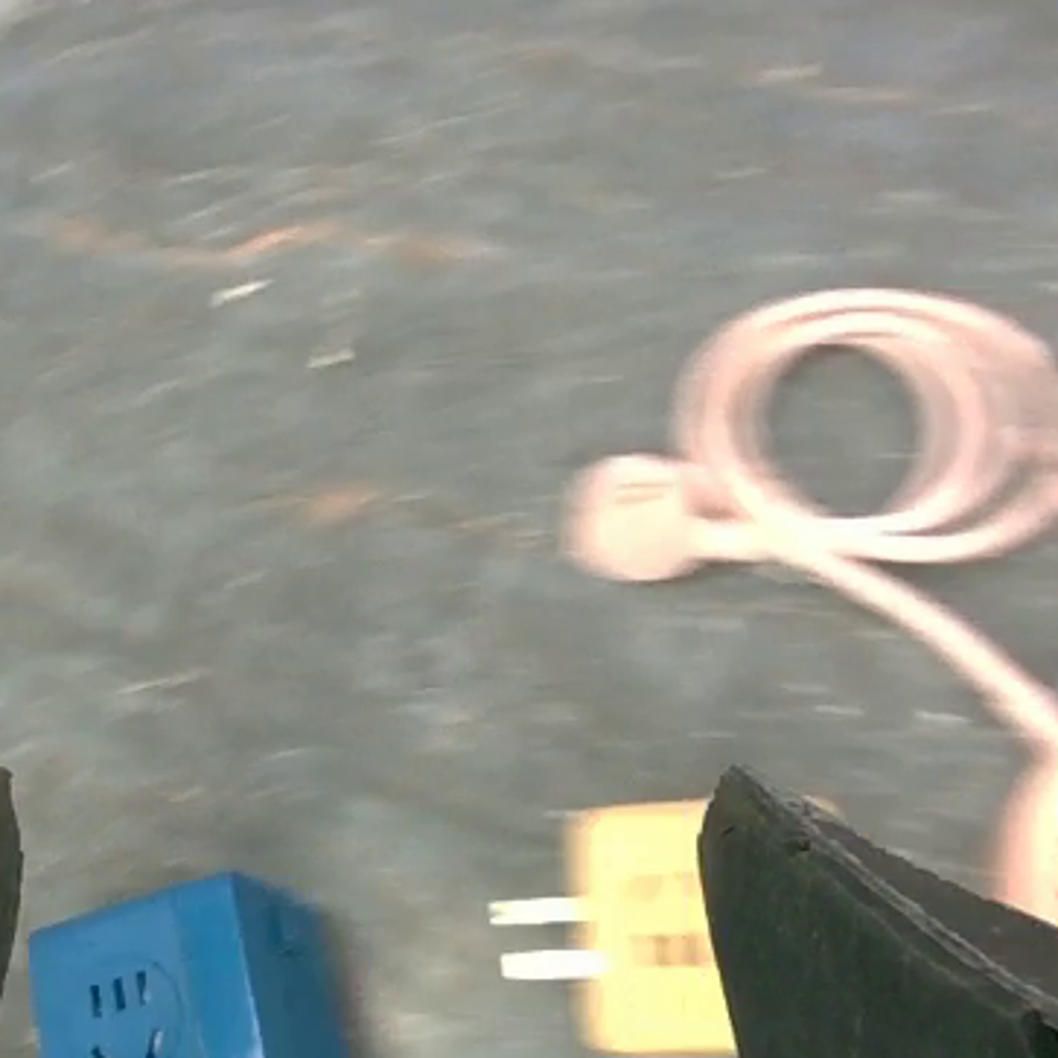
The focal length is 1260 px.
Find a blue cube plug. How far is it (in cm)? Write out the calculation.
Location: (176, 980)
Edge pixels: (41, 1049), (337, 983)
Size in pixels = √((337 − 41)² + (1049 − 983)²) = 303 px
True size ≈ 7.8 cm
Distance from the camera = focal length × true size ÷ size in pixels = 1260 × 7.8 ÷ 303 = 32.4 cm
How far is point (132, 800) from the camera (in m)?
0.390
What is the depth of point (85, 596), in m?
0.421
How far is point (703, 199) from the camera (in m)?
0.420
